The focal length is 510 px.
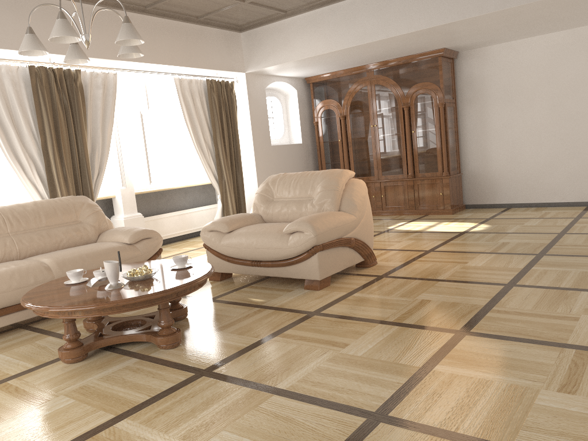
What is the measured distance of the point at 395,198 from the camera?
7.75 meters

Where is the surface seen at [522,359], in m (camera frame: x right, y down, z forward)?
(1.07, 0.65, 2.39)

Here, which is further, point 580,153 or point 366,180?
point 366,180

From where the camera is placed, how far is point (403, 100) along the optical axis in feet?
24.4

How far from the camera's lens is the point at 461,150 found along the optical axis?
7.62 meters

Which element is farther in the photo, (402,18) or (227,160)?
(227,160)

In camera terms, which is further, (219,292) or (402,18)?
(402,18)

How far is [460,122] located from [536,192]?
1480mm

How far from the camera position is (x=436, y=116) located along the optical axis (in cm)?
719

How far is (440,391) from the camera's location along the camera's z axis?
2.17 m

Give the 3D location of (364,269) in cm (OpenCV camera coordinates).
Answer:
(63, 43, 450)

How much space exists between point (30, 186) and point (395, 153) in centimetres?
494

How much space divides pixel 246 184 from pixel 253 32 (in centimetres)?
215

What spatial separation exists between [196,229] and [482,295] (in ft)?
16.4

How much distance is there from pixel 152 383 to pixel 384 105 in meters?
6.05

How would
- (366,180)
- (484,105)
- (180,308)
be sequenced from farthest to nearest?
1. (366,180)
2. (484,105)
3. (180,308)

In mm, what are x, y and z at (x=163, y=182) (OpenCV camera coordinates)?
(-1887, -546, 7388)

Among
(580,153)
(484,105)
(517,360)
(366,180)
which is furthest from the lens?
(366,180)

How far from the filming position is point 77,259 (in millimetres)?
3999

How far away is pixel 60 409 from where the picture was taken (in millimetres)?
2372

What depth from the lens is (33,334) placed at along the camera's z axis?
3.59m

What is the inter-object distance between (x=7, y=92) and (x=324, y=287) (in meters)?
3.59

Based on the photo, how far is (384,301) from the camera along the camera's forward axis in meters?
3.52
